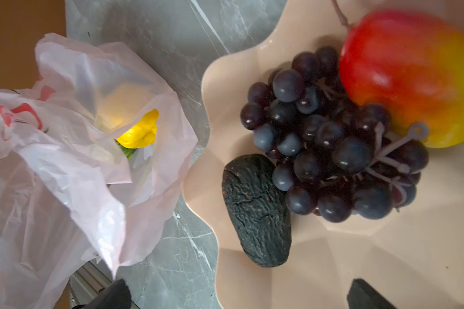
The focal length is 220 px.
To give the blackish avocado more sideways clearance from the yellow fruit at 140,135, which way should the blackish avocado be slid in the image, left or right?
Right.
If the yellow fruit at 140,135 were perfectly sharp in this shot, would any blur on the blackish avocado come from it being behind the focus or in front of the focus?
In front of the focus.
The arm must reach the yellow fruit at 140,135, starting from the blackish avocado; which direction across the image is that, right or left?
Left.
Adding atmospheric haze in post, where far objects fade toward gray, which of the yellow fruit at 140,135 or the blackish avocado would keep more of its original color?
The blackish avocado.
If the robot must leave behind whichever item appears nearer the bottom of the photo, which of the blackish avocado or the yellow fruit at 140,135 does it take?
The yellow fruit.
